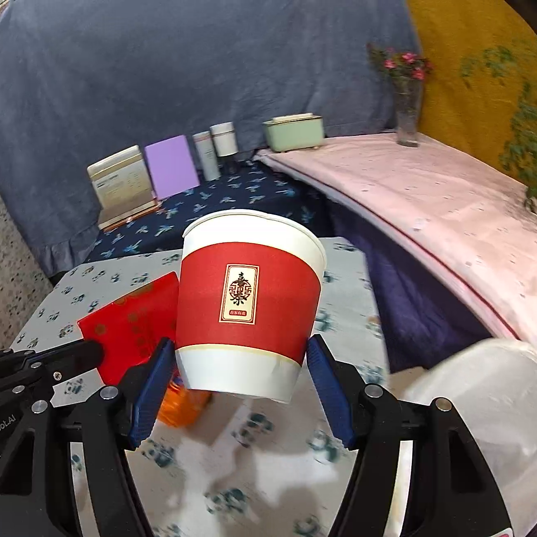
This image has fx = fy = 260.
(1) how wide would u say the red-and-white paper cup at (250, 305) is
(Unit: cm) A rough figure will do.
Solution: Just about 7 centimeters.
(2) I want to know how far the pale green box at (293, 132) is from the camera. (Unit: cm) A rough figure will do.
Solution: The pale green box at (293, 132) sits about 73 centimeters away.
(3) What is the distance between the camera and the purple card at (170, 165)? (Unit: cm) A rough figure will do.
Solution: I'd estimate 86 centimeters.
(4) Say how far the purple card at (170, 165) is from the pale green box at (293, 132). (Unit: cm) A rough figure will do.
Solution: approx 45 centimeters
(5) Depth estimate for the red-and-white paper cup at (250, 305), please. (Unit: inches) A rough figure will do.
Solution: The red-and-white paper cup at (250, 305) sits about 4 inches away.
